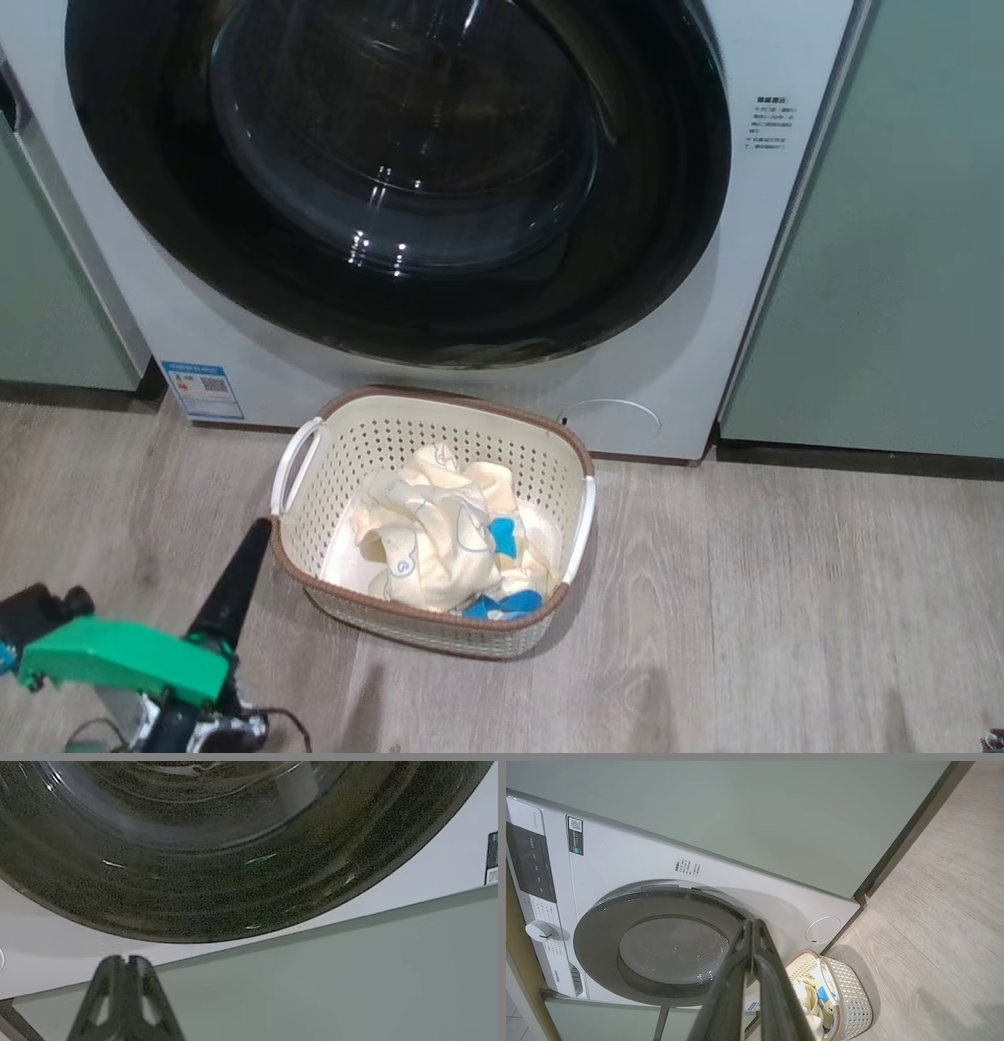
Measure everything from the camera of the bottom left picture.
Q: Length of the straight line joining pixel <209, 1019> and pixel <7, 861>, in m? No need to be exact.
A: 0.40
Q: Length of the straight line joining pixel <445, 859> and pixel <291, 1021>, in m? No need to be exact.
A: 0.32
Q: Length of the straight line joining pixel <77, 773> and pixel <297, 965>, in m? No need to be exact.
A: 0.37
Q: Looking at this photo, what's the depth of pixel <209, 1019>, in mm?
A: 696
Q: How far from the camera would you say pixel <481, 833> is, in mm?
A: 491
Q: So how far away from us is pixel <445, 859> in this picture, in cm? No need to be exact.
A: 51
